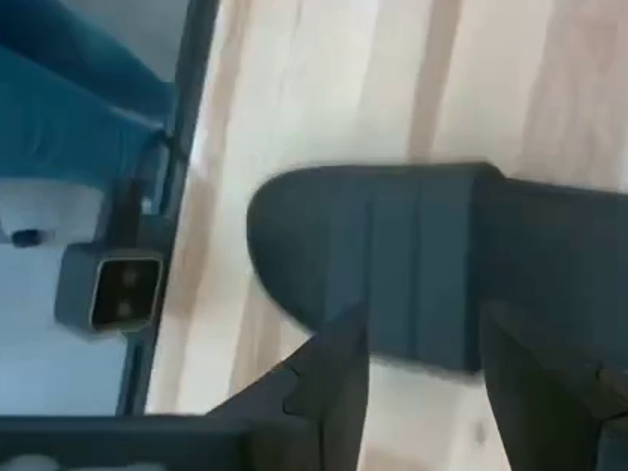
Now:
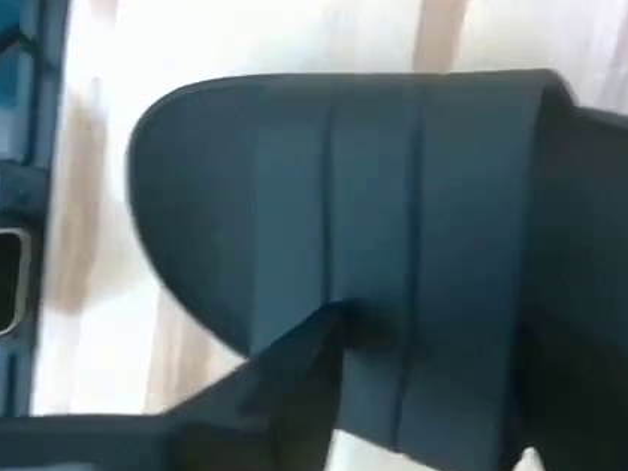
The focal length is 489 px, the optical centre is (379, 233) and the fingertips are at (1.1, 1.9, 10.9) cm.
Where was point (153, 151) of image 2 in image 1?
[265, 209]
